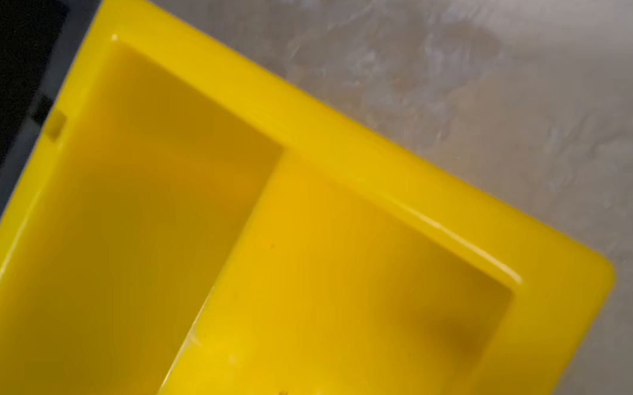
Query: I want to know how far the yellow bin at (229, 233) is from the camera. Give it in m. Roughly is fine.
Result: 0.16
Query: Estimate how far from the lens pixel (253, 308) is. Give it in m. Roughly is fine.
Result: 0.16
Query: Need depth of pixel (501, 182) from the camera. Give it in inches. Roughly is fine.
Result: 5
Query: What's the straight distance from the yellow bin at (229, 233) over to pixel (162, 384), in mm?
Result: 70
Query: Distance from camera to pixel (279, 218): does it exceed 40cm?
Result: No.
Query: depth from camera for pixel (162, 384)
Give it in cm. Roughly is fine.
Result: 17
